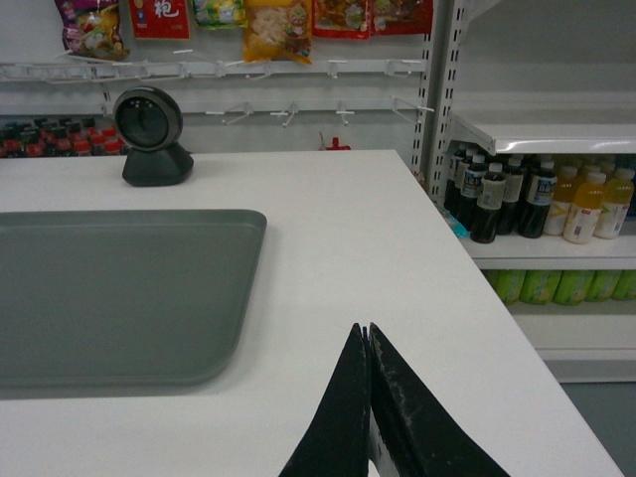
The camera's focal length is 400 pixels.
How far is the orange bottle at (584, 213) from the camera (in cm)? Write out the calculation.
Actual size ≈ 18.5 cm
Edges: (574, 241), (599, 172)
Apparent size = √((599 - 574)² + (241 - 172)²) = 73 px
Depth = focal length × actual size / apparent size = 400 × 18.5 / 73 = 101.4 cm
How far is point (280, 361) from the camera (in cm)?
29.1
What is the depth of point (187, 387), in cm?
27.1
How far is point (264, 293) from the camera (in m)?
0.364
